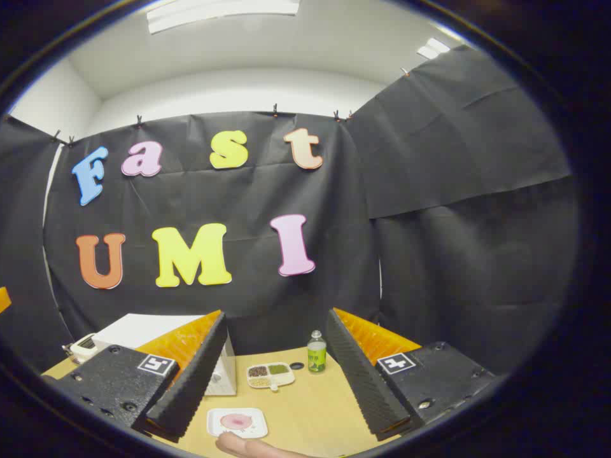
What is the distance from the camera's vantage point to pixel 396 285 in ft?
3.016

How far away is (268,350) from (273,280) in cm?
41.6

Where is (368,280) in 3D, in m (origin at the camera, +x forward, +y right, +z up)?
(1.009, 0.343, -0.303)

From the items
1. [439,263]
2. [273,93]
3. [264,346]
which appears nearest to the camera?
[439,263]

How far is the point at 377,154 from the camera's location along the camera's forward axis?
943mm

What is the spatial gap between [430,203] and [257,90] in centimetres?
125.1

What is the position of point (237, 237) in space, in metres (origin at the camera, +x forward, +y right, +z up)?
(0.851, -0.297, -0.043)

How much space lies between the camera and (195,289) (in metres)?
0.748

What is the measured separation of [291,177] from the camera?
3.150 feet

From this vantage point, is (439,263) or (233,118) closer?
(439,263)

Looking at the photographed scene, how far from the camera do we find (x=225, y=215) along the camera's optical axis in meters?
0.855

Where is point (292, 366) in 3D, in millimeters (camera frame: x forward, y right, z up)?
(625, -21, -604)

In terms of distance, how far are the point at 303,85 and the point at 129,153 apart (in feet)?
4.135

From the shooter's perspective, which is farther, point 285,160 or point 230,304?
point 285,160

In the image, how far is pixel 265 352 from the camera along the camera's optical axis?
0.817m

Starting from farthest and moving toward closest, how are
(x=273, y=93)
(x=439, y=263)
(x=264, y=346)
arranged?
(x=273, y=93) > (x=264, y=346) > (x=439, y=263)

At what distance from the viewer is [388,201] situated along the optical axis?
93.6 centimetres

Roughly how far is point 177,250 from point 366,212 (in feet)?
3.108

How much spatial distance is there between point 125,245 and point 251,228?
2.003 ft

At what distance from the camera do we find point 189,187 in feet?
2.627

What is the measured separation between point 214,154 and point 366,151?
792 mm

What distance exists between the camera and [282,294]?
0.886m

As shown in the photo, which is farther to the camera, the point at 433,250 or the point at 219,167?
the point at 219,167
